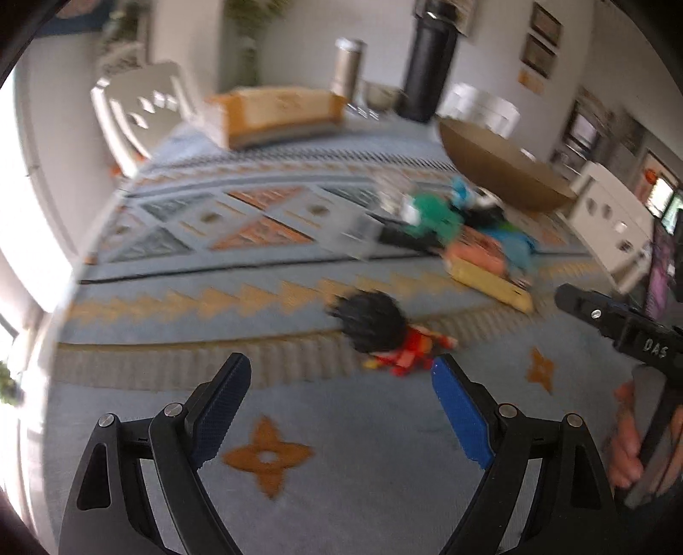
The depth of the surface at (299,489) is 3.7 inches.
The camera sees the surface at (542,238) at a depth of 11.2 inches.
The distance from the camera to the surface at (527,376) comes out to 5.7 inches.
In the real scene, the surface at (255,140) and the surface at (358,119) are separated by 11.5 inches, point to point.
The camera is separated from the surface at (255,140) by 11.6 inches.
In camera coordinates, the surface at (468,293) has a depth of 7.5 inches.
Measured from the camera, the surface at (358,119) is 19.0 inches away.
